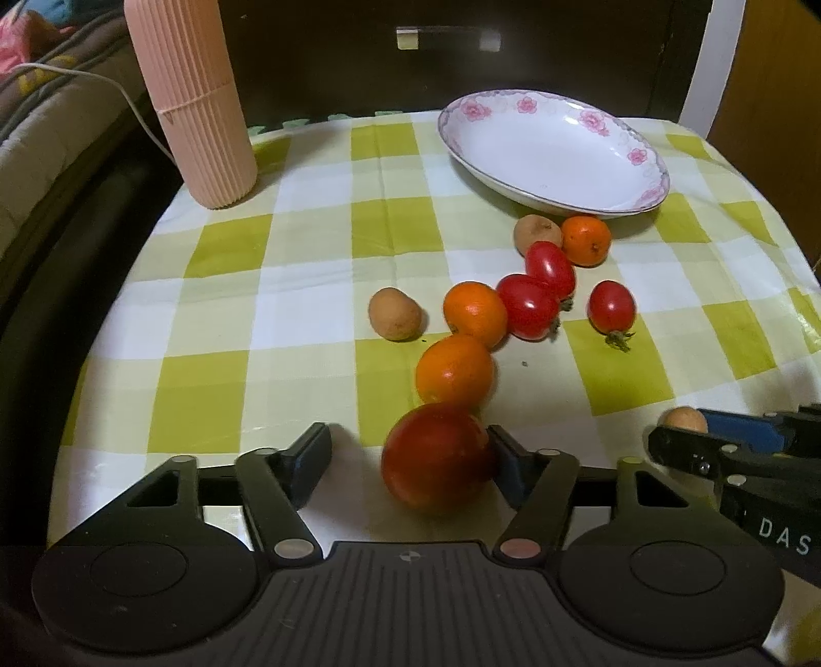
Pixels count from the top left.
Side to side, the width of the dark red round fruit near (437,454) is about 4.1 centimetres.
